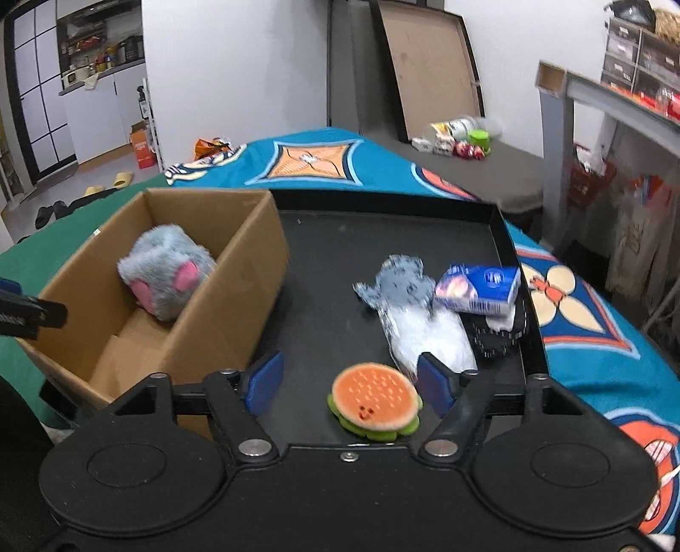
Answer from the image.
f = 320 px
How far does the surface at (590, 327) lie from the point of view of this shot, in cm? I'd estimate 25.8 cm.
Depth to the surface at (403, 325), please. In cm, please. Looks like 22.8 cm.
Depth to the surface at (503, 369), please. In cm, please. 23.3 cm from the camera.
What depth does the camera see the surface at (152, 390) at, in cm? It's 7.7 cm away.
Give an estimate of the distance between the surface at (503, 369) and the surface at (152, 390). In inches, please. My estimate is 9.7 in.
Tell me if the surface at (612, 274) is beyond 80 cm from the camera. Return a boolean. False
